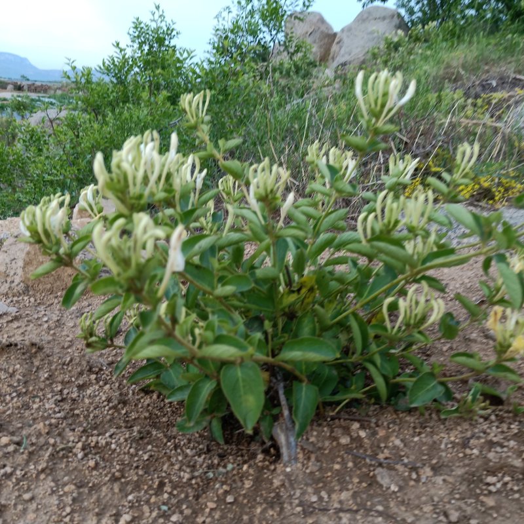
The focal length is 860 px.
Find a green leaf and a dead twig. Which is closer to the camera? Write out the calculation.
Green leaf: at (243, 392), depth ≈ 62.7 cm
Dead twig: at (384, 460), depth ≈ 73.6 cm
Comparison: 62.7 < 73.6
Closer: green leaf
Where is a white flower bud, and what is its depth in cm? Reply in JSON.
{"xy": [173, 257], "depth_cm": 53.6}
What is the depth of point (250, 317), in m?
0.760
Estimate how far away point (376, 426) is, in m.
0.775
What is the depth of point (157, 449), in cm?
80.2
